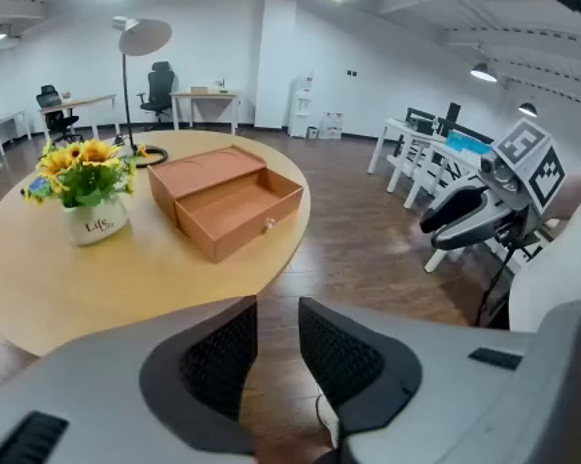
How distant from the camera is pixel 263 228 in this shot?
44.7 centimetres

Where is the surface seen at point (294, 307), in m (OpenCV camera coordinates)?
(0.025, 0.445, 1.182)

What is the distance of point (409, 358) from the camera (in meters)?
0.06

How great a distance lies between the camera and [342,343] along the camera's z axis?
0.267ft

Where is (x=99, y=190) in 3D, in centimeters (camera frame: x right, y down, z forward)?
(-34.9, -6.2, 27.7)

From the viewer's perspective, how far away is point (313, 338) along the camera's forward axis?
0.351ft

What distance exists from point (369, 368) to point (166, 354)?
0.07m

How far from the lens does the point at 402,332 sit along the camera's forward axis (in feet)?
0.23

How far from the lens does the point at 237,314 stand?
0.301 ft

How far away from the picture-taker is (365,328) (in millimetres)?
78

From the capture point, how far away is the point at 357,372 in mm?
75

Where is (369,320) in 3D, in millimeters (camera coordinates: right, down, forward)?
(34, 40, 85)

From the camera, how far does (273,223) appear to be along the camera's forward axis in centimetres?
46.8

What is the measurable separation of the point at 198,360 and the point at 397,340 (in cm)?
7.1
